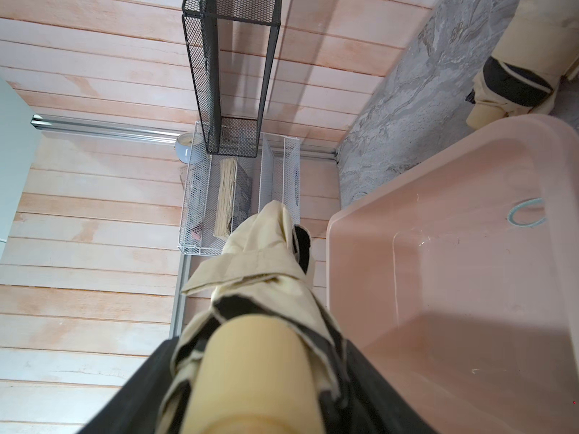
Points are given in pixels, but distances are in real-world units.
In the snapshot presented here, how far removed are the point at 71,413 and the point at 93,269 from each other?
0.313m

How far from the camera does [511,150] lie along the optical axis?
0.161 meters

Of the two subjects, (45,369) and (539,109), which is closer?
(539,109)

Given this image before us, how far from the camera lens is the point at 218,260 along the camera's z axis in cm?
9.8

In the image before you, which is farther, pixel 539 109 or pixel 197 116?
pixel 197 116

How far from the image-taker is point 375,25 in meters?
0.489

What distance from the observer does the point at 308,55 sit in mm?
547

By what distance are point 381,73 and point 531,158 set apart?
1.748ft

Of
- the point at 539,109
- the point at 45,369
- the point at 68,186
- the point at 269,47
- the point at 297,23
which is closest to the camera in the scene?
the point at 539,109

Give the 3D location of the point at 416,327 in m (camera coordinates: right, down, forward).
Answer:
(0.186, 0.154, 0.393)

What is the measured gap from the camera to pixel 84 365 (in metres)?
0.542

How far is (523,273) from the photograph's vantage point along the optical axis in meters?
0.281

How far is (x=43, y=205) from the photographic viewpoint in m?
0.613

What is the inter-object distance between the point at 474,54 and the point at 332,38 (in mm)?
266

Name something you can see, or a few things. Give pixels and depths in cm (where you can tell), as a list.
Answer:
- box (488, 300): 31.1 cm
- yellow handle (255, 360)

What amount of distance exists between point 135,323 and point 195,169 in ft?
1.344

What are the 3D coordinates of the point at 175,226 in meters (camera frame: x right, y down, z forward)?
(-0.341, 0.027, 0.679)

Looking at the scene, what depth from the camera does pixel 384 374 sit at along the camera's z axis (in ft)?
1.135
